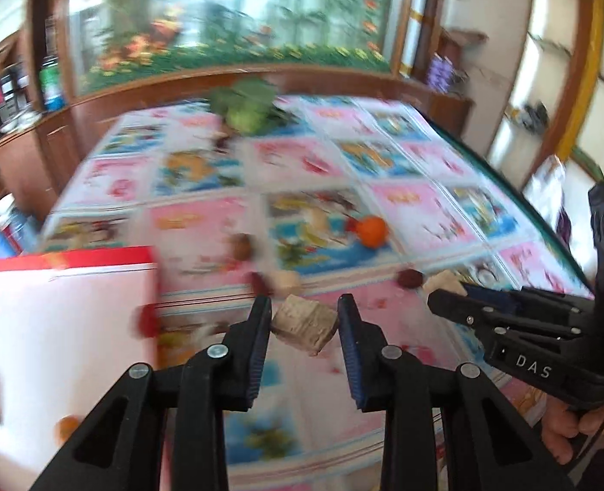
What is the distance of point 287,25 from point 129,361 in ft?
4.709

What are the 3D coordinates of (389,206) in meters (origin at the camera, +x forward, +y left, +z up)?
(0.328, -0.113, 0.050)

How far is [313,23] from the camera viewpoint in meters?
1.002

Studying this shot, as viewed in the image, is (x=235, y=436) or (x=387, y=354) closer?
(x=387, y=354)

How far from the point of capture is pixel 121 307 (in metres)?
0.188

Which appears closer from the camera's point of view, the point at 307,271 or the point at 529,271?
the point at 307,271

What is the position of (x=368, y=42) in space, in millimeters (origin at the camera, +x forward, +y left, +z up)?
(1128, -374, 1130)

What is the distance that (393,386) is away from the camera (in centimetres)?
6.4

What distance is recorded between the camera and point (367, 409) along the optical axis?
0.209 ft

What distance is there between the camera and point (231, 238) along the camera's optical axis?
26.5 cm

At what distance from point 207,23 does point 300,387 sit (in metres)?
1.398

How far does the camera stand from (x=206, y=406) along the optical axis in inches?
2.05

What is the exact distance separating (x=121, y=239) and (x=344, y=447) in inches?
11.45

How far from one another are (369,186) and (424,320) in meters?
0.205

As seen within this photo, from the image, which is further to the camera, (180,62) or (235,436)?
(180,62)

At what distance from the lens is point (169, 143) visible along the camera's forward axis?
1.311ft

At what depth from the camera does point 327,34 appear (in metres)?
1.063
